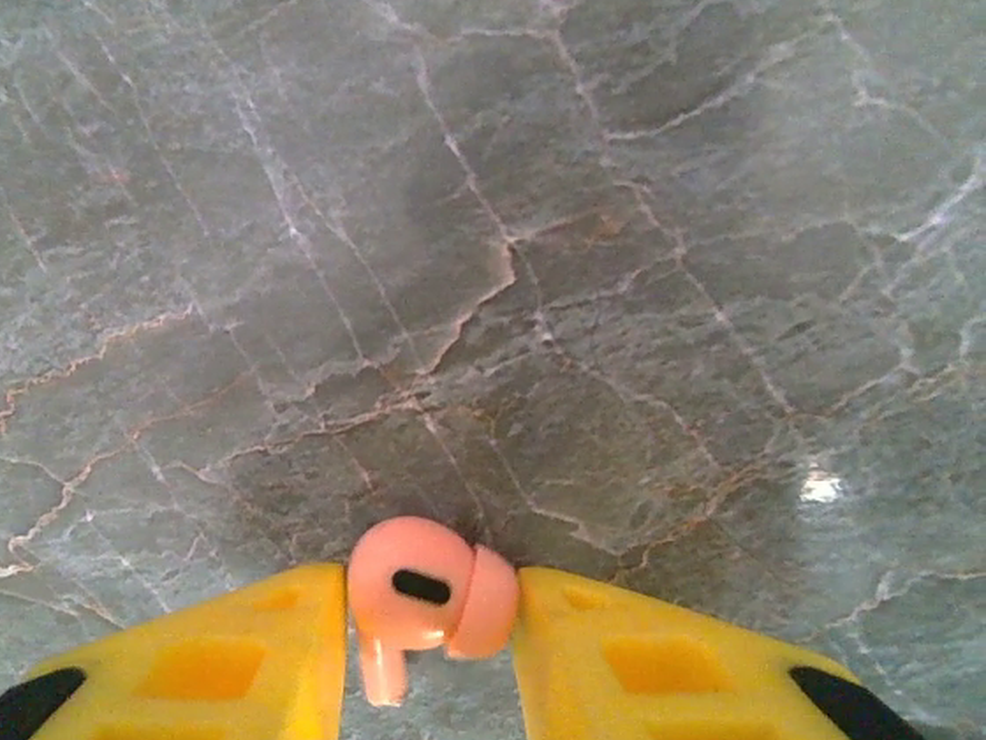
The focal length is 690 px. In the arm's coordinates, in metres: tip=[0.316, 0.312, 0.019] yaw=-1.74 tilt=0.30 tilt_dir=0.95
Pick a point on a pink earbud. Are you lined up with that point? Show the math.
Pink earbud: at (423, 596)
Spot straight below the gripper: (432, 593)
Gap right in the picture ≈ 0.001 m
Gap up in the picture ≈ 0.005 m
Picture right, in the arm's axes = (cos(yaw), sin(yaw)) = (cos(-1.74), sin(-1.74)) = (-0.168, -0.986)
Picture up, in the arm's axes = (-sin(yaw), cos(yaw)) = (0.986, -0.168)
Move = gap right · picture right + gap up · picture up = 0.001 · (-0.168, -0.986) + 0.005 · (0.986, -0.168) = (0.005, -0.002) m
Goal = tip + move = (0.316, 0.312) + (0.005, -0.002) = (0.321, 0.310) m
Distance to move = √(0.005² + (-0.002)²) = 0.005 m
Lined up (within 0.02 m)? 0.005 < 0.02, so yes
